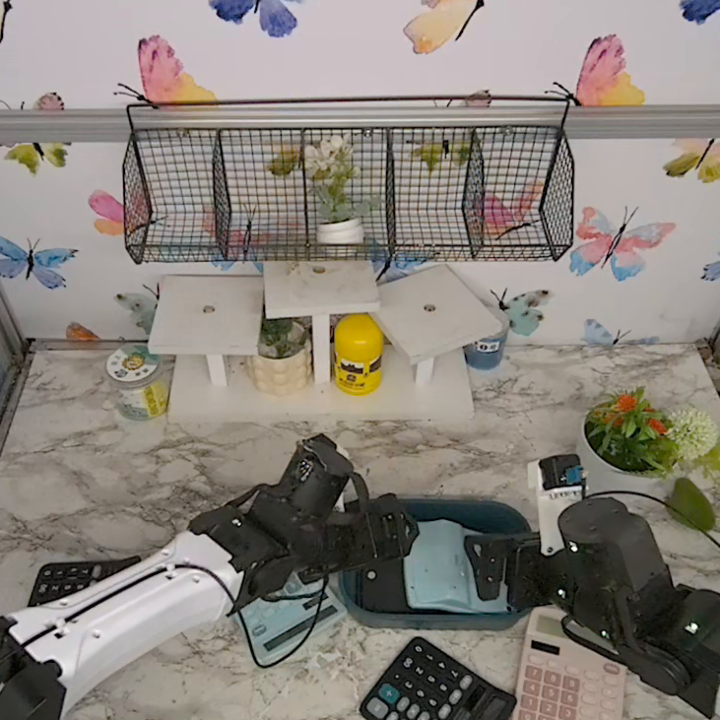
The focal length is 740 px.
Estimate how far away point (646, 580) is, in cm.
58.7
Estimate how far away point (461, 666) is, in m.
0.88
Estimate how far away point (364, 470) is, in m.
1.08
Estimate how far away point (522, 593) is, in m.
0.71
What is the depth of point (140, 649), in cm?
52.4
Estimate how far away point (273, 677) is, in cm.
88.7
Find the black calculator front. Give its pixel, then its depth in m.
(440, 710), 0.834 m
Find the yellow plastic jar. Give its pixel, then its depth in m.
(359, 337), 1.077 m
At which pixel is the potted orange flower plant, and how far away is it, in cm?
(681, 442), 91.9 cm
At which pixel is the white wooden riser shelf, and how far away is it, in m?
(221, 385), 1.154 m
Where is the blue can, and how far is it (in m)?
(482, 355), 1.179 m
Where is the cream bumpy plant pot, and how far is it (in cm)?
(284, 356), 112.4 cm
